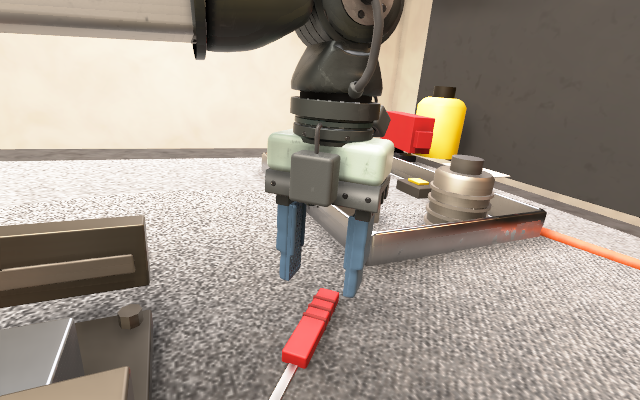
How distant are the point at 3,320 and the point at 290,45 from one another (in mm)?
2918

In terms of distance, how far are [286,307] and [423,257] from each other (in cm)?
22.2

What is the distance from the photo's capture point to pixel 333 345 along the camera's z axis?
29.6 cm

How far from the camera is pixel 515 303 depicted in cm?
37.9

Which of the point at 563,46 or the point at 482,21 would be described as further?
the point at 482,21

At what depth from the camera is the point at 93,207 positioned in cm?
55.1

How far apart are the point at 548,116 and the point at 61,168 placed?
136.8 centimetres

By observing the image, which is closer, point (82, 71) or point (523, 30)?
point (523, 30)

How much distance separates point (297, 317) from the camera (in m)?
0.33

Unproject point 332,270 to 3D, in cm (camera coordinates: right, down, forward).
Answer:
(1.6, 8.8, 41.8)

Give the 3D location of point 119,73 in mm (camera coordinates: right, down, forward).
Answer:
(-1448, -914, 2418)

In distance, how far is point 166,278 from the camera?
0.37 meters

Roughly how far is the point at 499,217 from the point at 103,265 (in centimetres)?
51.7

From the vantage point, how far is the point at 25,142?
2324 mm

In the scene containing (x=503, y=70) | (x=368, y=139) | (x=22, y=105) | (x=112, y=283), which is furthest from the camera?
(x=22, y=105)

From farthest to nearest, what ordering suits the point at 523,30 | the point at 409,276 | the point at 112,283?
the point at 523,30 → the point at 409,276 → the point at 112,283

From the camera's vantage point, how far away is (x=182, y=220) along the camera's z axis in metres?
0.53

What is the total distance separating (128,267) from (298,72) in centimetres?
21.5

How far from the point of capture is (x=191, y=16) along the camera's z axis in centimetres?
18.3

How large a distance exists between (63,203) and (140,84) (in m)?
2.31

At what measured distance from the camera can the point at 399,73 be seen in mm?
3305

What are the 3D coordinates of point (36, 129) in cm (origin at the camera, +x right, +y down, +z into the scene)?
(-197.0, -49.0, 232.6)

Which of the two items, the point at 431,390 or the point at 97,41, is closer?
the point at 431,390
